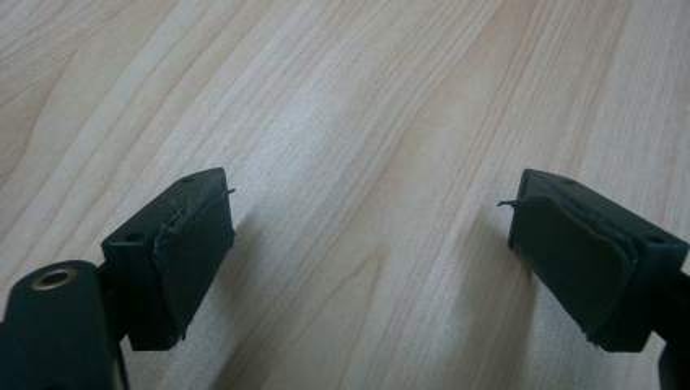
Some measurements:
<question>does the camera sit more than 20cm from point (64, 189)
Format: JSON</question>
<answer>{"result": false}</answer>
<question>Where along the depth axis is point (163, 166), counting from the camera (cm)? Format: JSON</question>
<answer>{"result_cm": 11.2}</answer>
<question>Between point (441, 226) and point (659, 64), what's closest to the camera? Format: JSON</question>
<answer>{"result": "point (441, 226)"}</answer>
<question>Does point (23, 325) or point (471, 86) sit farther from the camera? Format: JSON</question>
<answer>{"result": "point (471, 86)"}</answer>
<question>Distance between point (471, 86) and point (441, 226) please
Measure in cm. Format: JSON</question>
<answer>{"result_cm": 5.5}</answer>
<question>What's the range from the camera to point (345, 189) (cm)? Format: JSON</question>
<answer>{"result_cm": 10.9}</answer>
<question>How far is point (23, 325) away from point (64, 189) (cm)? Format: JSON</question>
<answer>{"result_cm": 7.3}</answer>
<question>Distance, point (345, 189) to point (163, 166) (cm)? Format: JSON</question>
<answer>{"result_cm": 5.9}</answer>
